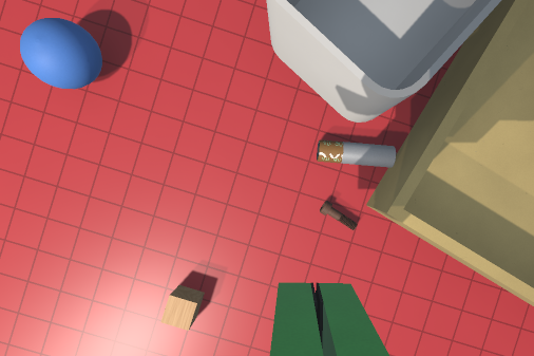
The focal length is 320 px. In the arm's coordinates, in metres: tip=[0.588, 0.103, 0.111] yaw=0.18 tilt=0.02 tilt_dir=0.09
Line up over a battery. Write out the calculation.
Battery: pixel (356, 153)
Spot straight below the gripper: (302, 252)
Offset right in the image: about 0.033 m
Offset up in the image: about 0.067 m
Image right, in the arm's axes = (cos(yaw), sin(yaw)) = (cos(0.18), sin(0.18)) = (0.984, 0.179)
Image up, in the arm's axes = (-sin(yaw), cos(yaw)) = (-0.179, 0.984)
Move = offset right * image right + offset up * image up = 0.033 * (0.984, 0.179) + 0.067 * (-0.179, 0.984) = (0.020, 0.072) m
New position = tip + move = (0.588, 0.103) + (0.020, 0.072) = (0.608, 0.175) m
Distance to move = sqrt(0.020^2 + 0.072^2) = 0.075 m
Lined up to begin with (within 0.02 m)? 0.075 >= 0.02, so no
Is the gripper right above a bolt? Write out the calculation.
Bolt: pixel (337, 214)
Spot straight below the gripper: (302, 252)
Offset right in the image: about 0.022 m
Offset up in the image: about 0.026 m
Image right, in the arm's axes = (cos(yaw), sin(yaw)) = (cos(0.18), sin(0.18)) = (0.984, 0.179)
Image up, in the arm's axes = (-sin(yaw), cos(yaw)) = (-0.179, 0.984)
Move = offset right * image right + offset up * image up = 0.022 * (0.984, 0.179) + 0.026 * (-0.179, 0.984) = (0.017, 0.030) m
New position = tip + move = (0.588, 0.103) + (0.017, 0.030) = (0.605, 0.133) m
Distance to move = sqrt(0.017^2 + 0.030^2) = 0.034 m
Lined up (within 0.02 m)? 0.034 >= 0.02, so no
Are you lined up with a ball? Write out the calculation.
Ball: pixel (60, 53)
Spot straight below the gripper: (302, 252)
Offset right in the image: about -0.137 m
Offset up in the image: about 0.117 m
Image right, in the arm's axes = (cos(yaw), sin(yaw)) = (cos(0.18), sin(0.18)) = (0.984, 0.179)
Image up, in the arm's axes = (-sin(yaw), cos(yaw)) = (-0.179, 0.984)
Move = offset right * image right + offset up * image up = -0.137 * (0.984, 0.179) + 0.117 * (-0.179, 0.984) = (-0.156, 0.091) m
New position = tip + move = (0.588, 0.103) + (-0.156, 0.091) = (0.432, 0.194) m
Distance to move = sqrt((-0.156)^2 + 0.091^2) = 0.181 m
Lined up (within 0.02 m)? 0.181 >= 0.02, so no
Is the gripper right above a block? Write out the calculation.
Block: pixel (183, 307)
Spot straight below the gripper: (302, 252)
Offset right in the image: about -0.075 m
Offset up in the image: about -0.031 m
Image right, in the arm's axes = (cos(yaw), sin(yaw)) = (cos(0.18), sin(0.18)) = (0.984, 0.179)
Image up, in the arm's axes = (-sin(yaw), cos(yaw)) = (-0.179, 0.984)
Move = offset right * image right + offset up * image up = -0.075 * (0.984, 0.179) + (-0.031) * (-0.179, 0.984) = (-0.068, -0.044) m
New position = tip + move = (0.588, 0.103) + (-0.068, -0.044) = (0.520, 0.059) m
Distance to move = sqrt((-0.068)^2 + (-0.044)^2) = 0.081 m
Lined up (within 0.02 m)? 0.081 >= 0.02, so no
